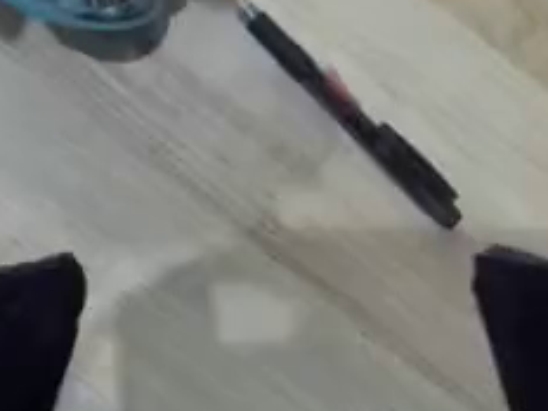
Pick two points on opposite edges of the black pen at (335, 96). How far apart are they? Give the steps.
Real span ≈ 13.6 cm
Endpoints: (242, 2), (459, 220)
Span in the image = √((459 - 242)² + (220 - 2)²) = 308 px
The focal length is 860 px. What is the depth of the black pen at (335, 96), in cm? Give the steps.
Distance = focal length × real span / span in the image = 860 × 13.6 / 308 = 38.0 cm
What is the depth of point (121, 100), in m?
0.382
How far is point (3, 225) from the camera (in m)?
0.380
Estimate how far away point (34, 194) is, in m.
0.380
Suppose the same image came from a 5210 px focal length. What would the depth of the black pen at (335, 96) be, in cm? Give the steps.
Distance = focal length × real span / span in the image = 5210 × 13.6 / 308 = 230.1 cm
